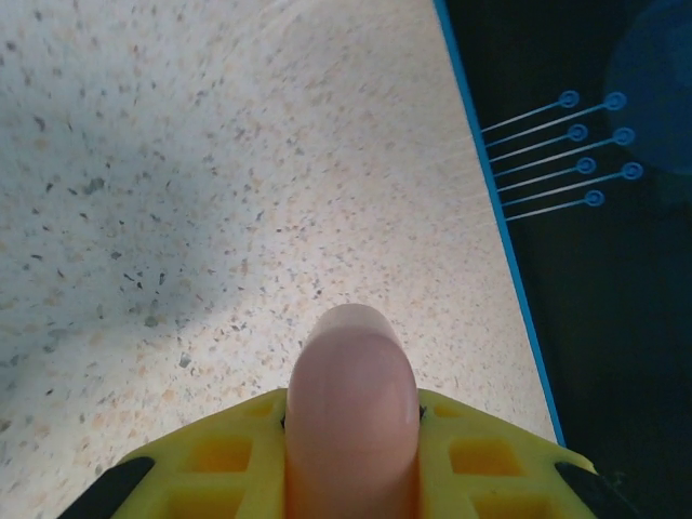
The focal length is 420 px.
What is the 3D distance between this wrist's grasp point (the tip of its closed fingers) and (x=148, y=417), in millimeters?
69

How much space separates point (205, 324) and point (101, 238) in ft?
0.143

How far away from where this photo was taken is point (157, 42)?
0.152 metres

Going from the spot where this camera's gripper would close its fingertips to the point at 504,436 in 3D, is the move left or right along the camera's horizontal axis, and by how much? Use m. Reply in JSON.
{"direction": "right", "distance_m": 0.025}

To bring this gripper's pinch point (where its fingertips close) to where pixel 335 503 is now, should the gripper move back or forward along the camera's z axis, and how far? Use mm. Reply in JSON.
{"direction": "back", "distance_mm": 29}

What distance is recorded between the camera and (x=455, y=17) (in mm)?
487

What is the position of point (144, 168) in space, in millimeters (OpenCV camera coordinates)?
(-67, -30, 139)

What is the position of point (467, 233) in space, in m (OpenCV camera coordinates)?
(0.108, -0.023, 0.372)

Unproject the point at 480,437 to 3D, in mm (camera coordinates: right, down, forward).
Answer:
(23, 30, 70)

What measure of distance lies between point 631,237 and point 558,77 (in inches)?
7.41

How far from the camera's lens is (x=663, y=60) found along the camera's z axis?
398mm

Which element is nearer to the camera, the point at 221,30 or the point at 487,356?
the point at 221,30

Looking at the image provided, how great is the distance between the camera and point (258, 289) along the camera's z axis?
16.8cm

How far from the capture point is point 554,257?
0.492m

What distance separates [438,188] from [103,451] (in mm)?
288

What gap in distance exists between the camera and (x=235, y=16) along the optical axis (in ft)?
0.617

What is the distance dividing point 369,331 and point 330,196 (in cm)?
15.2

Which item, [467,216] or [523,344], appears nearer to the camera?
[467,216]

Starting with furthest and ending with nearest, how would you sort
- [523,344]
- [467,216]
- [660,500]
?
[660,500] > [523,344] > [467,216]

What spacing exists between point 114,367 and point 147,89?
94 millimetres

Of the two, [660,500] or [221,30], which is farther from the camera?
[660,500]

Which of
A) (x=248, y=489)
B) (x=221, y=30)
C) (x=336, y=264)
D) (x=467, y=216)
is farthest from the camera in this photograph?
(x=467, y=216)

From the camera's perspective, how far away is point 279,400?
0.084 m

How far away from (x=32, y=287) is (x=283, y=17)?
0.179m

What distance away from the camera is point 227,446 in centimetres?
7.0

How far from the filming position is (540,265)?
1.648 feet

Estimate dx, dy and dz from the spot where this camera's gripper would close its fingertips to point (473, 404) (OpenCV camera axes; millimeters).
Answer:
(93, 74, 217)
